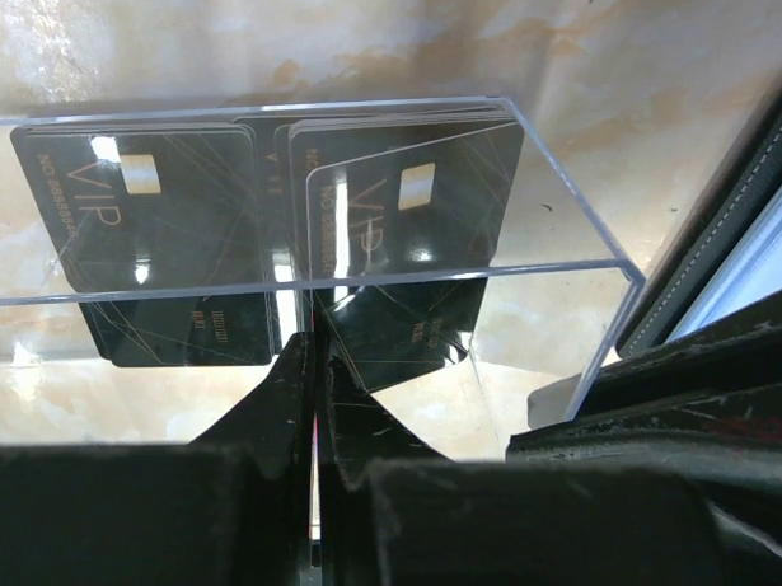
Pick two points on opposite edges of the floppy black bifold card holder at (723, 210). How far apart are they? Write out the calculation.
True size ≈ 1.4 cm
Endpoints: (707, 198), (747, 228)
Apparent size = sqrt((747 - 707)^2 + (228 - 198)^2) = 50 px
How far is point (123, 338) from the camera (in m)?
0.184
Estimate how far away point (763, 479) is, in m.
0.084
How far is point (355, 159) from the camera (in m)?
0.137
